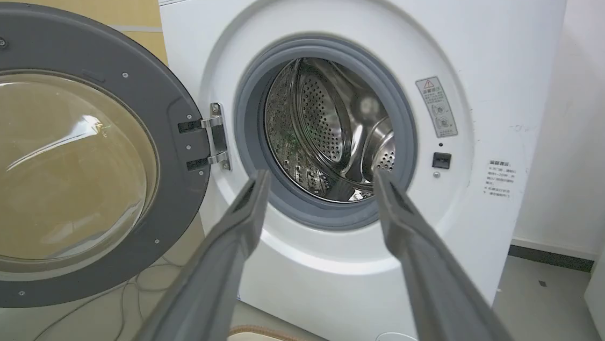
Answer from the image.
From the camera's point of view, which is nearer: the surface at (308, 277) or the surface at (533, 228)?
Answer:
surface at (308, 277)
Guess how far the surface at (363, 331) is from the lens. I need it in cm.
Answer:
52.5
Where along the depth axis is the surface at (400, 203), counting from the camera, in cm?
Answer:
9.0
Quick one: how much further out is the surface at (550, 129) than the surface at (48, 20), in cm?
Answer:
29.0
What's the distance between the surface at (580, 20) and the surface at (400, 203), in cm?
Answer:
83.5
